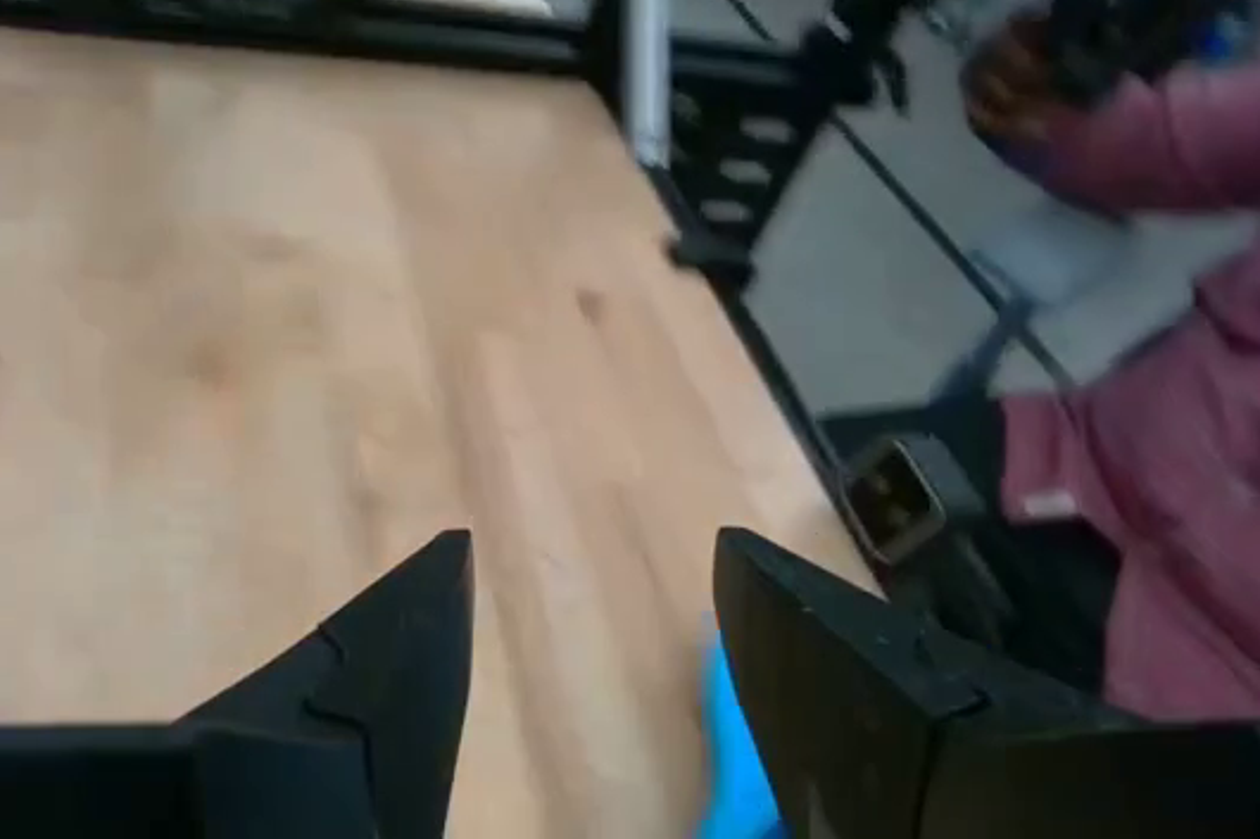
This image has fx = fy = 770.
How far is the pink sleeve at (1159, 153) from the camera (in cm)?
59.8
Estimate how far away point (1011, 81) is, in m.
0.611
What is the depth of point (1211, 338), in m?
0.578
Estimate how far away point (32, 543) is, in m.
0.279
